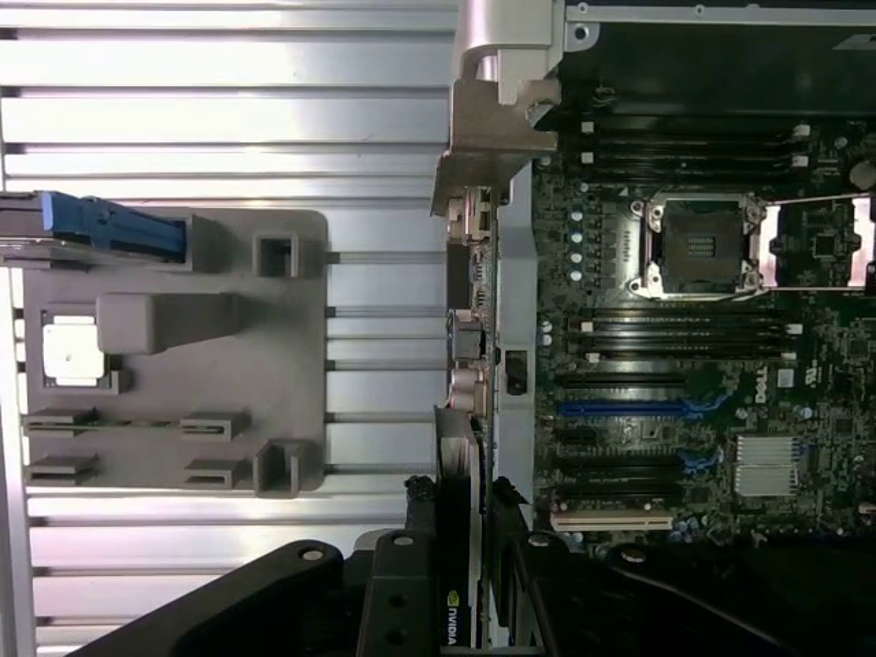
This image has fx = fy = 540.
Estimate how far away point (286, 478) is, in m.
0.378
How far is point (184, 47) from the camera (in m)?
0.385
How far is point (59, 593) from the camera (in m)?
0.414
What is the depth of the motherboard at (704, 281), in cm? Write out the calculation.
True span ≈ 30.7 cm
Edges: (704, 117), (704, 541)
Span in the image = 541 − 117 = 424 px
Distance from the camera = focal length × true span ÷ span in the image = 540 × 30.7 ÷ 424 = 39.1 cm
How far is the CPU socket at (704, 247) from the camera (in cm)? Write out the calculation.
True span ≈ 8.2 cm
Edges: (642, 245), (757, 249)
Span in the image = √((757 − 642)² + (249 − 245)²) = 115 px
Distance from the camera = focal length × true span ÷ span in the image = 540 × 8.2 ÷ 115 = 38.5 cm
